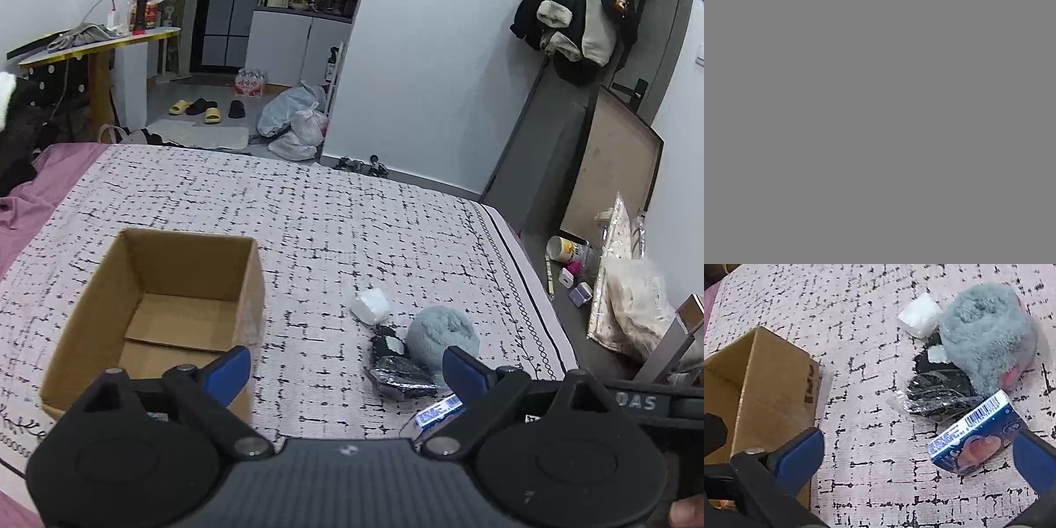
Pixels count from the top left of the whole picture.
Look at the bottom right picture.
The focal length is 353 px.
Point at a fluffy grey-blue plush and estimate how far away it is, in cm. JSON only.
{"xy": [985, 333], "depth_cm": 26.7}
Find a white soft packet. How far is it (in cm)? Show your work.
Location: (920, 315)
Endpoints: (907, 332), (936, 302)
Size in the image = sqrt((936 - 907)**2 + (332 - 302)**2) = 42 px
True size ~ 4.3 cm
Distance = focal length * true size / size in the image = 353 * 4.3 / 42 = 36.1 cm
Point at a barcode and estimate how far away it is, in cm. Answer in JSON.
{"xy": [983, 412], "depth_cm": 24.3}
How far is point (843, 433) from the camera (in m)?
0.350
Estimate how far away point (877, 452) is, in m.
0.319
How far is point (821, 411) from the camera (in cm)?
38.0
